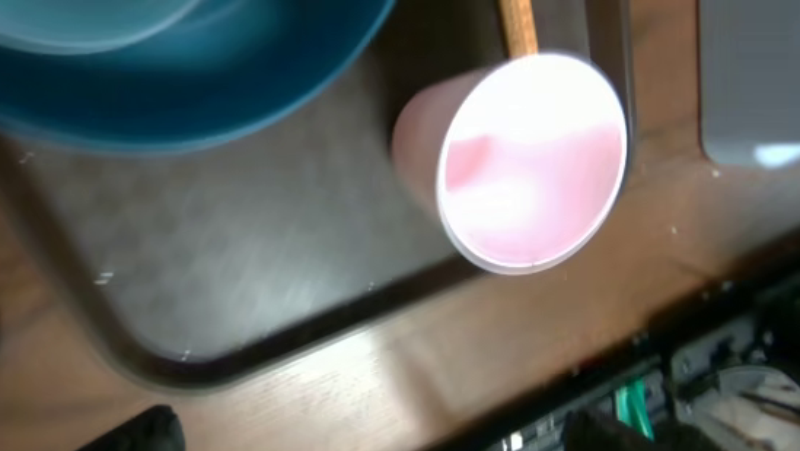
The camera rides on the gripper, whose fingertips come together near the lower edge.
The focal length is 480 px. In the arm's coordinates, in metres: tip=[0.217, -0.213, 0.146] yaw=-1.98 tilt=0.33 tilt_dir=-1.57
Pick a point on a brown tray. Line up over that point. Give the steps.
Brown tray: at (230, 250)
Spot straight below the gripper: (276, 233)
Gap right in the image ≈ -0.022 m
Gap up in the image ≈ -0.006 m
Image right, in the arm's axes = (cos(yaw), sin(yaw)) = (cos(-1.98), sin(-1.98)) = (-0.398, -0.917)
Image up, in the arm's axes = (-sin(yaw), cos(yaw)) = (0.917, -0.398)
Move = gap right × image right + gap up × image up = -0.022 × (-0.398, -0.917) + (-0.006) × (0.917, -0.398) = (0.003, 0.023) m
New position = tip + move = (0.217, -0.213) + (0.003, 0.023) = (0.220, -0.190) m
Distance to move = √(0.003² + 0.023²) = 0.023 m
Lined up to begin with (within 0.02 m)? 0.023 ≥ 0.02, so no
